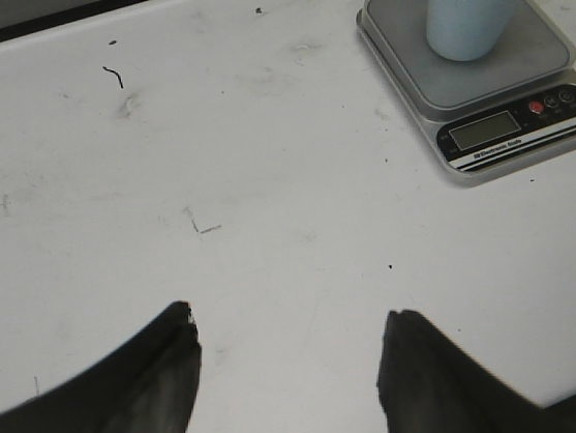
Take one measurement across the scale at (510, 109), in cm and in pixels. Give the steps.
True span ≈ 14.7 cm
Edge pixels: (411, 112), (553, 24)
Span in pixels = √((553 - 411)² + (112 - 24)²) = 167 px
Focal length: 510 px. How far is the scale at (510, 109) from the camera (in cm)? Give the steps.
Depth = focal length × true span / span in pixels = 510 × 14.7 / 167 = 44.9 cm
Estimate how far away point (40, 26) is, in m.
0.51
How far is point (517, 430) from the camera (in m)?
0.07
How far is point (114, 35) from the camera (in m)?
0.50
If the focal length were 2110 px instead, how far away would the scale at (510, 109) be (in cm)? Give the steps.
Depth = focal length × true span / span in pixels = 2110 × 14.7 / 167 = 185.7 cm
